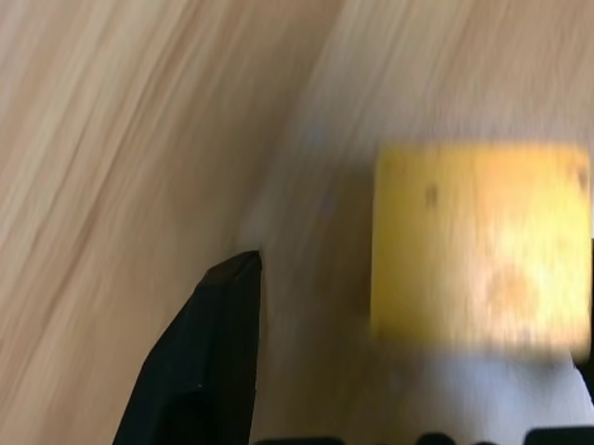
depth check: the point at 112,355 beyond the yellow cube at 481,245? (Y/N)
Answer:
Y
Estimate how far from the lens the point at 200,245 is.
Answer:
0.141 metres
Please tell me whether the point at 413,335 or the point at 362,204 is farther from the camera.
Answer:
The point at 362,204
